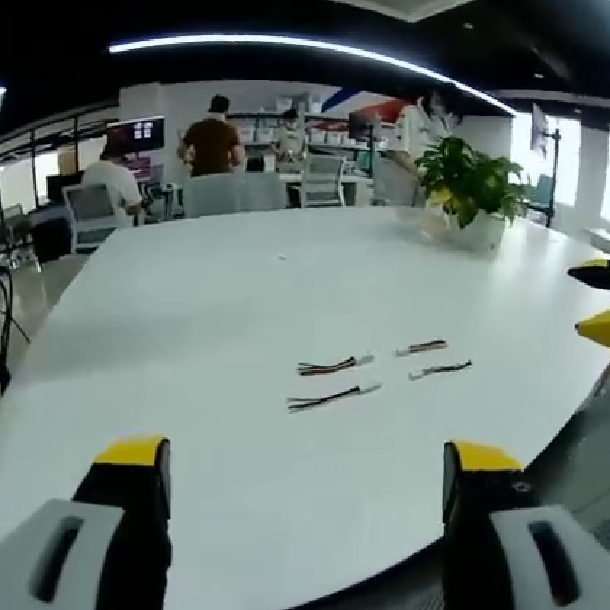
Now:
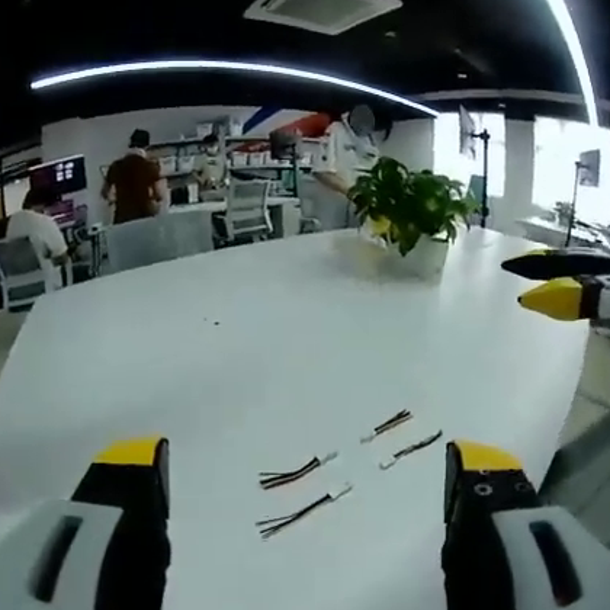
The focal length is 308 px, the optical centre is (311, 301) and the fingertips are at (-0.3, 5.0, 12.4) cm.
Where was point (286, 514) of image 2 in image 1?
[316, 397]
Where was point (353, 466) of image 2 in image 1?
[385, 371]
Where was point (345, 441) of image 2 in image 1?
[381, 350]
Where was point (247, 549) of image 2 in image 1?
[273, 420]
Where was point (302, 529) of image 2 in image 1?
[329, 411]
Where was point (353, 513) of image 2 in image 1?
[379, 407]
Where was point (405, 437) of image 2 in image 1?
[437, 360]
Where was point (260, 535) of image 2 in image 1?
[288, 409]
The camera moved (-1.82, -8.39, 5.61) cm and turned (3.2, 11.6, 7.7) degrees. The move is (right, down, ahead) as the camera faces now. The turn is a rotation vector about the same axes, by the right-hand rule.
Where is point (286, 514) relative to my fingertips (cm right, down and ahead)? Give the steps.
Match in image 1: (316, 397)
Lens distortion: too large to triangulate
Depth ≈ 24.0 cm
Right of the camera ≈ -2.4 cm
Down from the camera ≈ 20.2 cm
From the fingertips = (right, down, depth) − fingertips = (-2.4, 20.2, 24.0) − (-0.3, 5.0, 12.4) = (-2.1, 15.2, 11.6) cm
Between the fingers? no
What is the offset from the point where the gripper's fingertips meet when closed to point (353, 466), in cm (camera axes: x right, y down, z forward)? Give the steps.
Match in image 1: (385, 371)
Lens distortion: too large to triangulate
Depth ≈ 29.5 cm
Right of the camera ≈ 4.5 cm
Down from the camera ≈ 17.8 cm
From the fingertips = (right, down, depth) − fingertips = (4.5, 17.8, 29.5) − (-0.3, 5.0, 12.4) = (4.8, 12.8, 17.1) cm
Between the fingers? no
